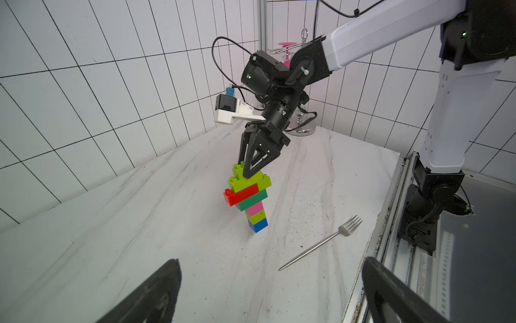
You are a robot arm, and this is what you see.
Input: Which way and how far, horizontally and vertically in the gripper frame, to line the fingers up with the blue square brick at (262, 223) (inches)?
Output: left 0.4 inches; down 8.6 inches
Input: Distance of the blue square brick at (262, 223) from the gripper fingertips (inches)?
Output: approx. 13.0 inches
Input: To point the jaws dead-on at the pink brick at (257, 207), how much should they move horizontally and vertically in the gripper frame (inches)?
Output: left 0.8 inches; down 6.7 inches
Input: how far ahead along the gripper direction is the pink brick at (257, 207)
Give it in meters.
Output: approx. 0.245 meters
